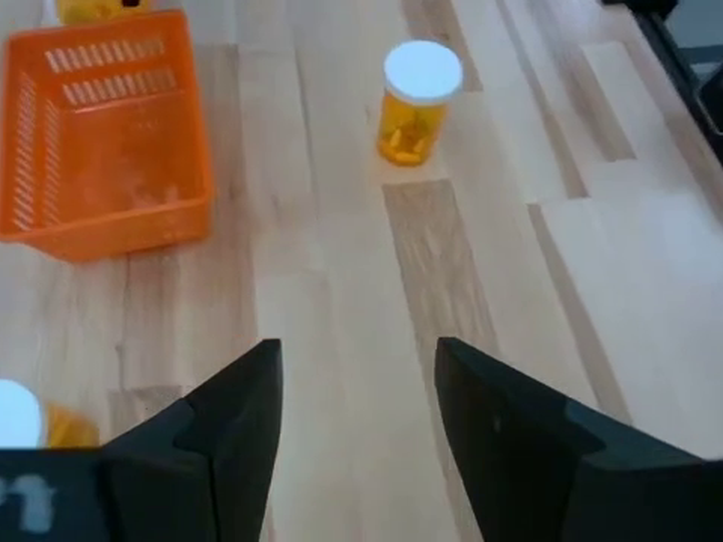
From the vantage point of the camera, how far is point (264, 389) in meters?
0.083

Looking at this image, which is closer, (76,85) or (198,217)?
(198,217)

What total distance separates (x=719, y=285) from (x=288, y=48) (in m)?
0.331

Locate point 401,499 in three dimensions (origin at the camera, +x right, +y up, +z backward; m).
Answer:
(0.019, -0.114, -0.243)

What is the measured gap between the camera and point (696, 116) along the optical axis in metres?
0.365

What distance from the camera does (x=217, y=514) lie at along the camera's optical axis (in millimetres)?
61

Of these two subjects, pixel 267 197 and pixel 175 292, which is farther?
pixel 267 197

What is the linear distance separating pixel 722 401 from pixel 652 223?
11.2 centimetres

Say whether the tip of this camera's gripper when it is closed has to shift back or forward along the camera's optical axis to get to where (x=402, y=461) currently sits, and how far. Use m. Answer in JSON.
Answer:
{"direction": "forward", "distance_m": 0.141}

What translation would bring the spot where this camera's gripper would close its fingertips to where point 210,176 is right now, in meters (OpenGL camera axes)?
(-0.082, 0.070, -0.145)

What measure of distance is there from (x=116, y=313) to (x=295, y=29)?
25.9 cm

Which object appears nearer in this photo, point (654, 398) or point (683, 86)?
point (654, 398)

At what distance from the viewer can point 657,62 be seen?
0.392 meters

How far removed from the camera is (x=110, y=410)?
0.814 ft

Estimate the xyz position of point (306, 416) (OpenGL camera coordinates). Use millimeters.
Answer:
(-29, -77, -256)

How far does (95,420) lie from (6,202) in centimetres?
12.5

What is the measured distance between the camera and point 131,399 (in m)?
0.251

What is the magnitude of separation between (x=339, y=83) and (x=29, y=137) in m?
0.210

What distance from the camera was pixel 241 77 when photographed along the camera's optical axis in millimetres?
357

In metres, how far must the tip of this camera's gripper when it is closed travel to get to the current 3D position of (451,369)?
0.021

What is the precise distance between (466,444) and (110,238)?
0.233m

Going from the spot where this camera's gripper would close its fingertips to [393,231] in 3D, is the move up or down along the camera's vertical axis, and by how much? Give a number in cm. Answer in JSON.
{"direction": "up", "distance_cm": 4.5}

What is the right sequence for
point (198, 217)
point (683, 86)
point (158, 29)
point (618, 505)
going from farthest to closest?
point (683, 86)
point (158, 29)
point (198, 217)
point (618, 505)

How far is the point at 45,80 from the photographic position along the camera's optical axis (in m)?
0.305

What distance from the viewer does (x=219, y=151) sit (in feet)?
1.069

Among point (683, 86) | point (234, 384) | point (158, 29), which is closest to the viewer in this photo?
point (234, 384)

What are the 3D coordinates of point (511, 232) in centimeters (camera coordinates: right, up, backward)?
(9.3, 2.4, -31.5)
